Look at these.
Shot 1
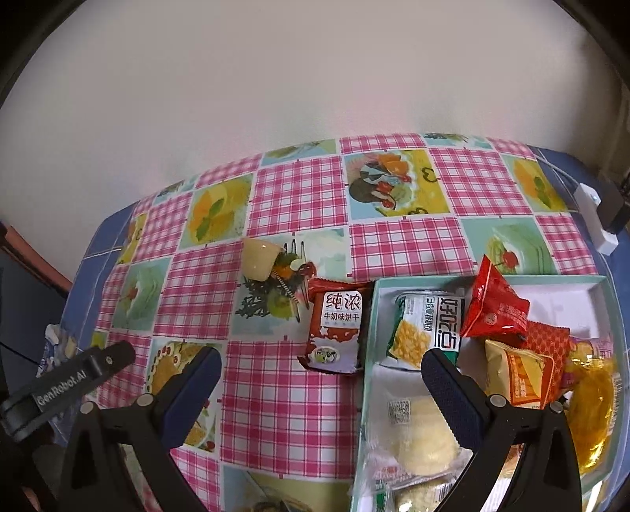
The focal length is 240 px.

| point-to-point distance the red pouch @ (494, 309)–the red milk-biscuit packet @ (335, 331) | 12.1 cm |
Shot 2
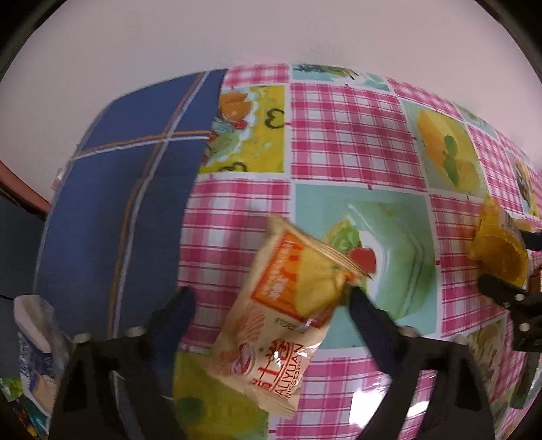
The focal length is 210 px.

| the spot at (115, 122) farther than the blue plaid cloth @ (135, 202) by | 5.2 cm |
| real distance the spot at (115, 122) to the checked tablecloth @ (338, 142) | 29.8 cm |
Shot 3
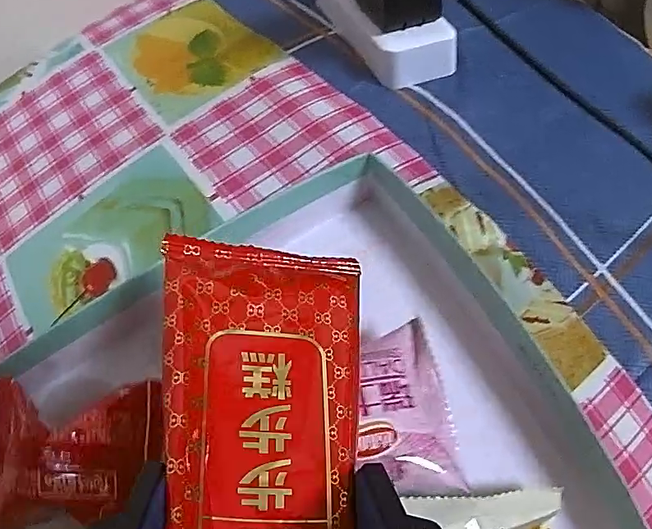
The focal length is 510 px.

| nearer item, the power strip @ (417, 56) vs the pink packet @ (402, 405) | the pink packet |
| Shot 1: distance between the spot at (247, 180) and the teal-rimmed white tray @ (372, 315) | 27.3 cm |
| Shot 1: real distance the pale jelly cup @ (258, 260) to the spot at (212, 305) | 7.8 cm |
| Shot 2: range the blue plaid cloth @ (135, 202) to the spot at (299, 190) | 14.1 cm |
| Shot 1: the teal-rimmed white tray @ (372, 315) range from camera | 17.7 cm |
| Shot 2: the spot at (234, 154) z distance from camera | 16.3 cm |
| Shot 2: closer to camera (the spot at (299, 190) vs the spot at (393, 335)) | the spot at (393, 335) |
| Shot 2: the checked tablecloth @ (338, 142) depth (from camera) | 16.0 cm |
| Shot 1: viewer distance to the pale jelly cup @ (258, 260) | 22.9 cm |
